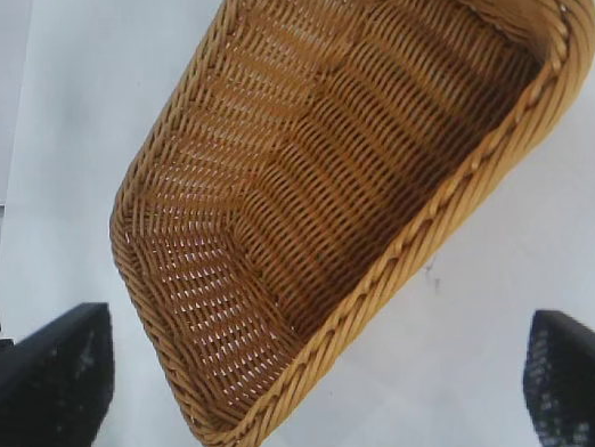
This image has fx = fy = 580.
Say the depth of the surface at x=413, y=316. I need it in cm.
31.8

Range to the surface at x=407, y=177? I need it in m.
0.316

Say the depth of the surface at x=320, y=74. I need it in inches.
13.9

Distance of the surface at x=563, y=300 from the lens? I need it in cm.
26.6

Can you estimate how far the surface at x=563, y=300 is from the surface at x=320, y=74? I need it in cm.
18.8

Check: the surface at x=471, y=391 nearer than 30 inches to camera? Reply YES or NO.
YES

